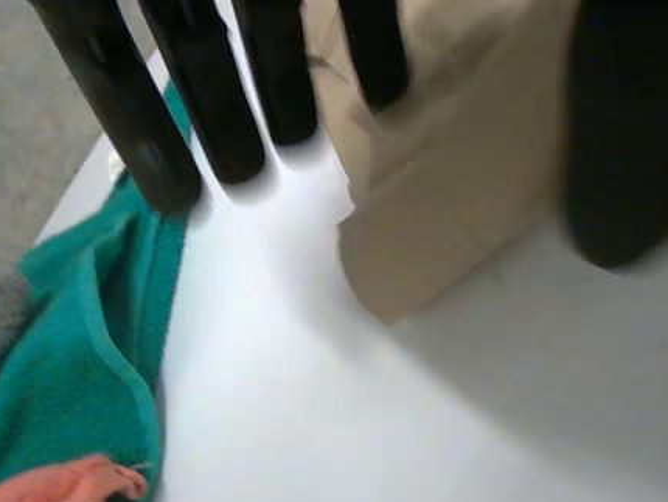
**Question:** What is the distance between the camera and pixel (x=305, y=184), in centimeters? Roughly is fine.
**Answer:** 26 cm.

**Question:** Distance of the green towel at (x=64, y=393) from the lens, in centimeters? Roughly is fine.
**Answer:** 25 cm.

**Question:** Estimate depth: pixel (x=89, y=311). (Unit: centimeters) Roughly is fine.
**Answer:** 25 cm.

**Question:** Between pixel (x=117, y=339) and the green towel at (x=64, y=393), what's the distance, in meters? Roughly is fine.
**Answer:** 0.03 m.

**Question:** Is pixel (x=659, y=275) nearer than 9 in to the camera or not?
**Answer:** Yes.

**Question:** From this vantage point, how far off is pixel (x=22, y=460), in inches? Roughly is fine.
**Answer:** 10 in.

